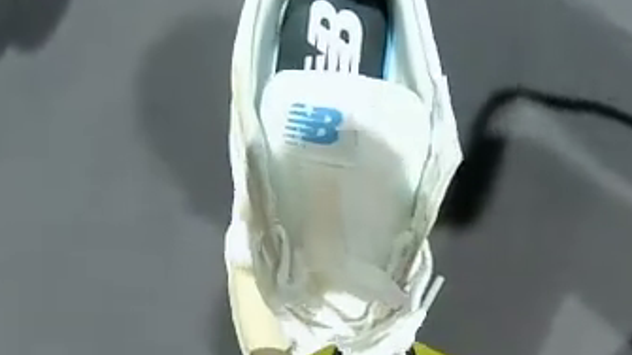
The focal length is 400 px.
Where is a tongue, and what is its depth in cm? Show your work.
Pixel: (348, 136)
Endpoints: (334, 300), (348, 74)
Apparent size = √((348 - 334)² + (300 - 74)²) = 226 px
Actual size ≈ 8.4 cm
Depth = focal length · actual size / apparent size = 400 · 8.4 / 226 = 14.9 cm
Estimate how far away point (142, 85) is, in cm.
22.2
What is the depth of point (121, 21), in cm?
21.6
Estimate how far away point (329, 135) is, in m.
0.147
